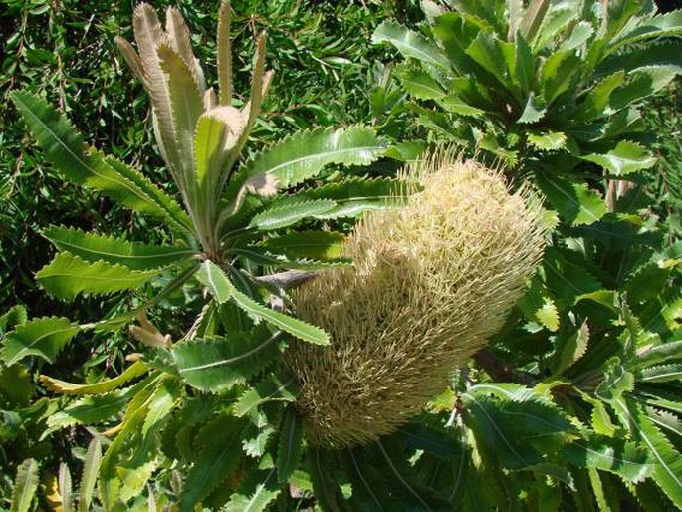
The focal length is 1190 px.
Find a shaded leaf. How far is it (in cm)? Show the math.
Position in the image: (114, 250)
Edges: (43, 234), (194, 254)
Apparent span = sqrt((194 - 43)**2 + (254 - 234)**2) = 152 px
Real span ~ 8.1 cm
Distance from the camera = focal length * real span / apparent span = 1190 * 8.1 / 152 = 63.4 cm
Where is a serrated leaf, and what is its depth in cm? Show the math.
Position in the image: (95, 162)
Edges: (11, 97), (190, 230)
Apparent span = sqrt((190 - 11)**2 + (230 - 97)**2) = 223 px
Real span ~ 11.8 cm
Distance from the camera = focal length * real span / apparent span = 1190 * 11.8 / 223 = 63.0 cm
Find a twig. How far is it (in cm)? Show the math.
Position in the image: (289, 278)
Edges: (258, 280), (318, 273)
Apparent span = sqrt((318 - 258)**2 + (280 - 273)**2) = 60 px
Real span ~ 3.4 cm
Distance from the camera = focal length * real span / apparent span = 1190 * 3.4 / 60 = 67.4 cm
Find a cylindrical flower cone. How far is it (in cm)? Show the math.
Position in the image: (412, 300)
Edges: (307, 435), (504, 182)
Apparent span = sqrt((504 - 307)**2 + (435 - 182)**2) = 321 px
Real span ~ 16.7 cm
Distance from the camera = focal length * real span / apparent span = 1190 * 16.7 / 321 = 61.9 cm
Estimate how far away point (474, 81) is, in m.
0.794
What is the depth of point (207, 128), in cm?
59.3
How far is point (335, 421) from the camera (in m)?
0.638
